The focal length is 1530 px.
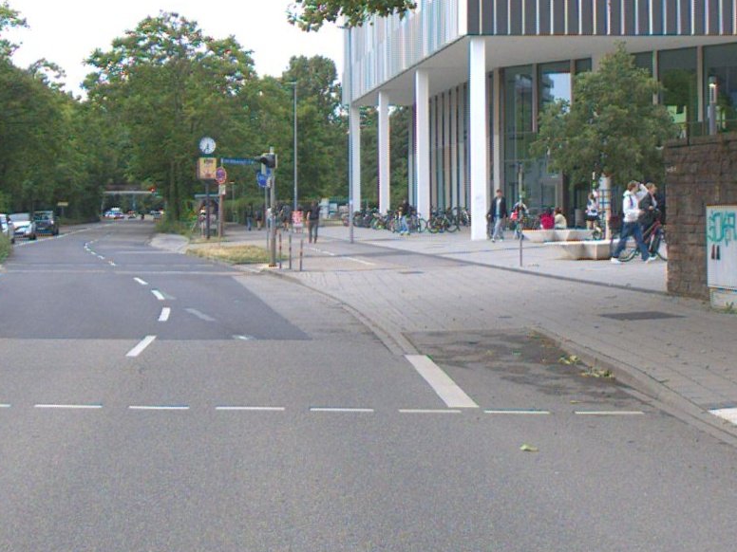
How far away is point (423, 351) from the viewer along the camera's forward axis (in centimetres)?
1718

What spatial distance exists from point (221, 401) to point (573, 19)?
53.6 meters

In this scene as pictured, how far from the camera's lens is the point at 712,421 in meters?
11.6

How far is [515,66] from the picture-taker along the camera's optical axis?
255ft

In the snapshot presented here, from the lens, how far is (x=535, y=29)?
209ft

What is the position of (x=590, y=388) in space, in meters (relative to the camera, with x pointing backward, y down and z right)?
(-13.85, 0.95, 1.97)

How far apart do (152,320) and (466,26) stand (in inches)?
1699

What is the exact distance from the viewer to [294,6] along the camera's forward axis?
778 inches

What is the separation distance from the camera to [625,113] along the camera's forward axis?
154 ft

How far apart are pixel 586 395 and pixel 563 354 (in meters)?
3.85

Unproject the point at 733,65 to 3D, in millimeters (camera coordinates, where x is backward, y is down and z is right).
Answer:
(-79774, -10415, 18902)

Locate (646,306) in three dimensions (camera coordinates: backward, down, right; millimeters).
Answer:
(-21875, 407, 3913)

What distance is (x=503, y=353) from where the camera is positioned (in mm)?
17061

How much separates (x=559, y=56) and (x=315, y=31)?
54863 millimetres

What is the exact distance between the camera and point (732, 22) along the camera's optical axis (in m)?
64.6

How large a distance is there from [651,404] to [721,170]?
10.3 meters

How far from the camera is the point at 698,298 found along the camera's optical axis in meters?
23.0
